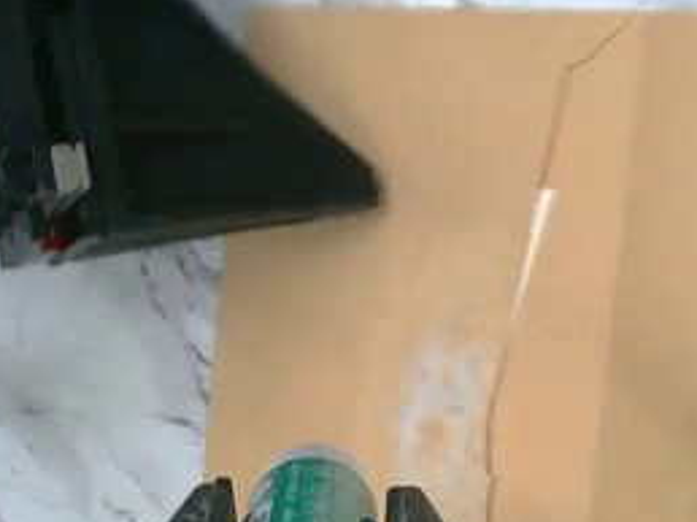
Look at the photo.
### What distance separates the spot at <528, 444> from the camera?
279mm.

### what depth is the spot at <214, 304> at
311mm.

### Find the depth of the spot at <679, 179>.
272mm.

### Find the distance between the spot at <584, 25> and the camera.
282mm.

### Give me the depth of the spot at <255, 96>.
272mm.

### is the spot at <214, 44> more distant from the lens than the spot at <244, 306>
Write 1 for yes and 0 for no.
0

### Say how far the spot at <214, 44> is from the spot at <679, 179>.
121mm.

